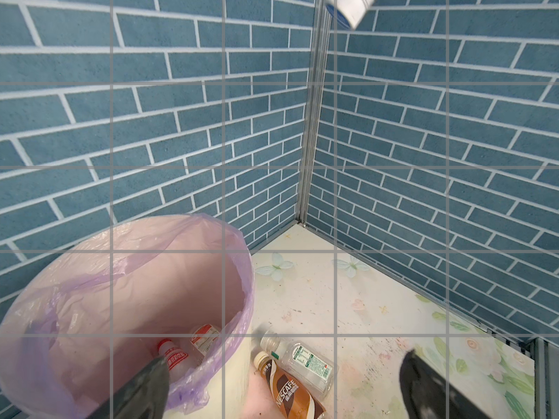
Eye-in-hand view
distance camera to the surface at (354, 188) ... 75.6cm.
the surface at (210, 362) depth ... 20.9cm.
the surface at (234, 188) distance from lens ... 63.3cm.
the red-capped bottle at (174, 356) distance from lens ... 41.0cm.
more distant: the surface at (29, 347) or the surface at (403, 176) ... The surface at (403, 176).
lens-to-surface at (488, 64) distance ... 46.6cm.
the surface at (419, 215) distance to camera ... 64.7cm.
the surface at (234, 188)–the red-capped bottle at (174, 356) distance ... 38.1cm.
